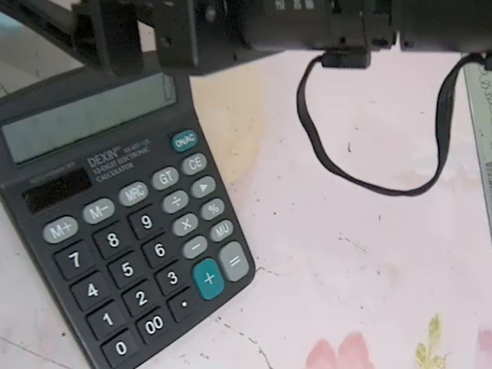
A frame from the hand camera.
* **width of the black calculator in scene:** 11.6cm
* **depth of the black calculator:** 27.8cm
